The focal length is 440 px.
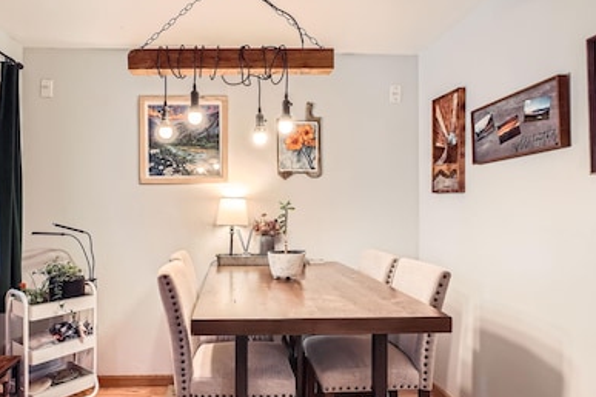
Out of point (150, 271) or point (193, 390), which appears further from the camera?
point (150, 271)

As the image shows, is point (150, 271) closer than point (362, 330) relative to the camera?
No

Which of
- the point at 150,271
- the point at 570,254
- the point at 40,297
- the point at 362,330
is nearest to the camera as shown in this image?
the point at 362,330

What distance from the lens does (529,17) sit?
2333 millimetres

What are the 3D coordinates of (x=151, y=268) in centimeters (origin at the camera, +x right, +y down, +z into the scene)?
(-110, 53, 320)

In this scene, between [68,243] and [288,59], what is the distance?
208 centimetres

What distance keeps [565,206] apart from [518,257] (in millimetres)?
401

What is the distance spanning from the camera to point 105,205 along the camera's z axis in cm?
317

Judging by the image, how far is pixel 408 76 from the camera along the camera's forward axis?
3.55 meters

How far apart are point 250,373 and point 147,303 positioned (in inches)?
63.4

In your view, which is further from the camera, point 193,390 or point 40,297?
point 40,297

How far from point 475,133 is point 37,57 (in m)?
3.06

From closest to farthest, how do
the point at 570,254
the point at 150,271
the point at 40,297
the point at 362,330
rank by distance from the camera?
1. the point at 362,330
2. the point at 570,254
3. the point at 40,297
4. the point at 150,271

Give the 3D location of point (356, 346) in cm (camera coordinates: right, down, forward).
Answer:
(27, 71, 211)

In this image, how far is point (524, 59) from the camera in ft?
7.72

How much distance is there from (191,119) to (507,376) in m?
2.17

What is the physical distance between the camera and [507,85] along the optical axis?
249cm

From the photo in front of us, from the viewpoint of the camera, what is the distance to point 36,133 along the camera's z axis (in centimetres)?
311

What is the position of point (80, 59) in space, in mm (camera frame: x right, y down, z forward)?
(-1615, -1029, 3166)

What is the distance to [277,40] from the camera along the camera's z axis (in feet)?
10.2

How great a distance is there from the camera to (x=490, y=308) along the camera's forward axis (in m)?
2.58

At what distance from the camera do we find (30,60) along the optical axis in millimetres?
3113

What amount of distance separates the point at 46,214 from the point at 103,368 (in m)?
1.23
